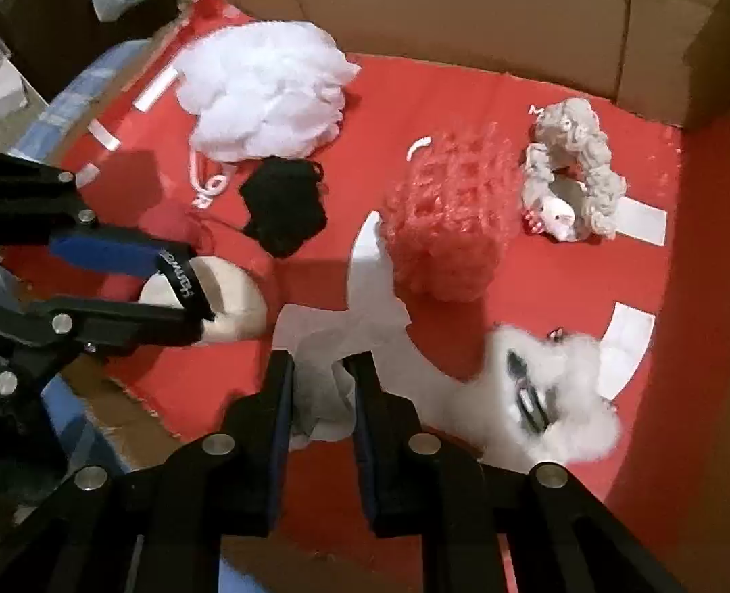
Which has the larger distance to the camera, the point at column 90, row 349 or the point at column 300, row 27? Tell me briefly.

The point at column 300, row 27 is the more distant one.

From where the camera stands, is the point at column 180, row 124 or the point at column 572, row 261 closer? Tell me briefly.

That's the point at column 572, row 261.

How far is the point at column 572, row 116 to the point at column 328, row 55? Tell me briefly.

Roughly 118 millimeters in a straight line.

What distance separates the point at column 572, row 116 from the camera? Tell me briefly.

I'd say 143 millimeters.

Find the distance between the point at column 328, row 55 and the camera. Tell me briefly.

179 millimeters, roughly.

Estimate the camera's range to the point at column 393, row 559. Tell me briefly.

129 millimeters, roughly.

The point at column 572, row 261 and the point at column 180, row 124: distance? Tell me briefly.

Estimated: 247 millimeters.

For the log: distance between the point at column 300, row 27 and the point at column 90, row 349? Tell me briefly.

Roughly 189 millimeters.

